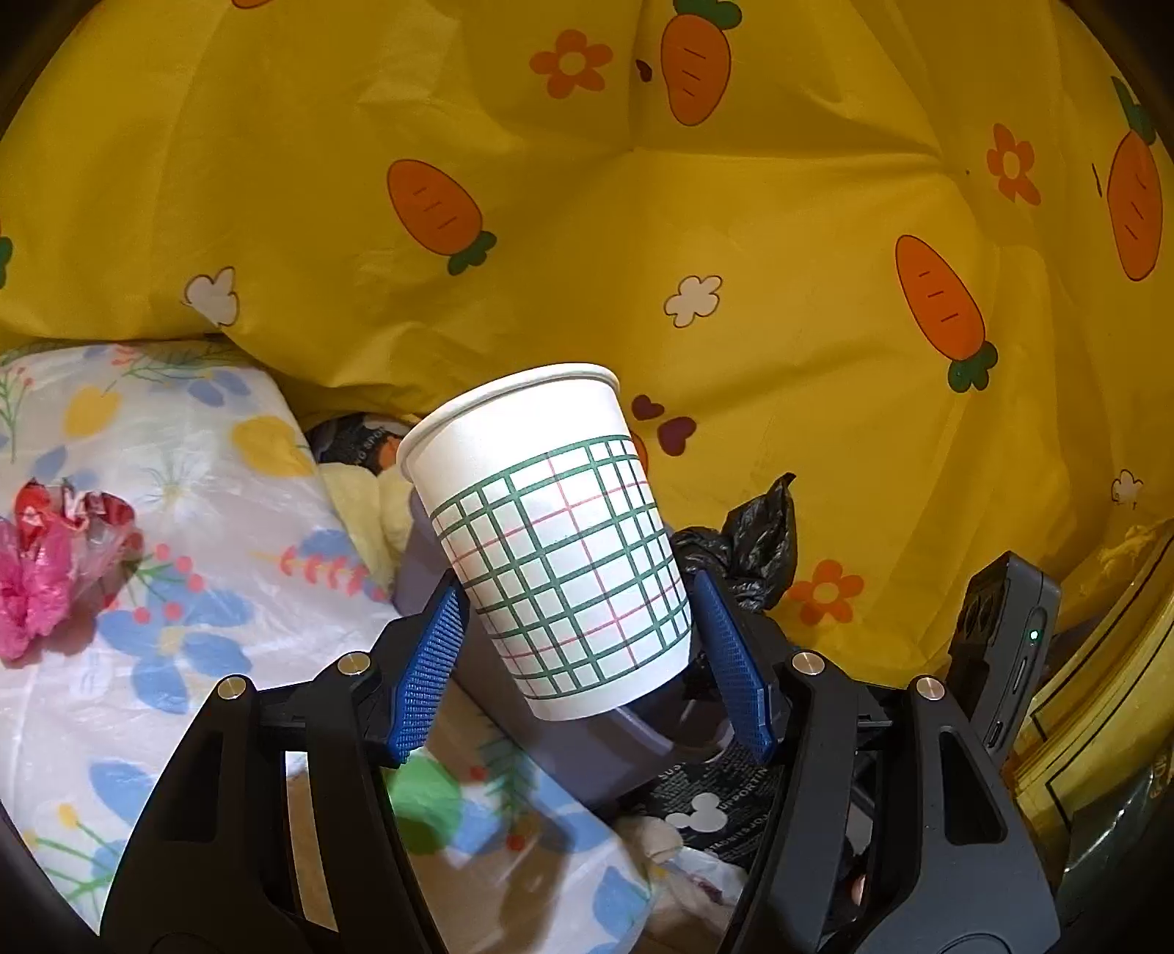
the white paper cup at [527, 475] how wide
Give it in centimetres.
Approx. 5.0 cm.
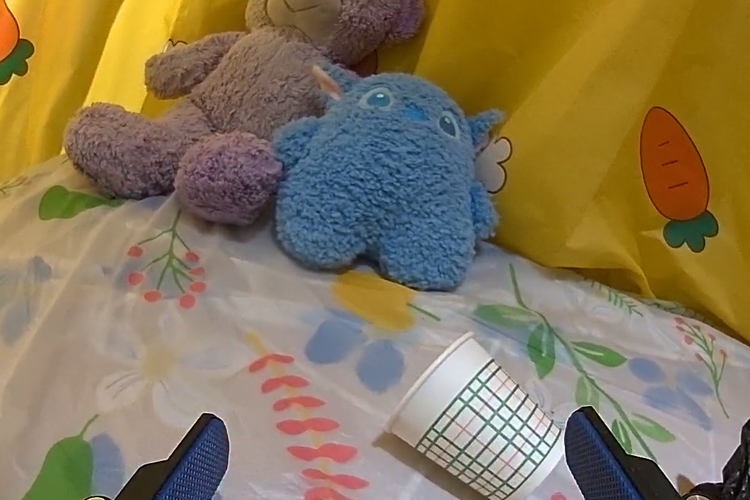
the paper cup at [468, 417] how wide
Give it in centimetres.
Approx. 5.4 cm.
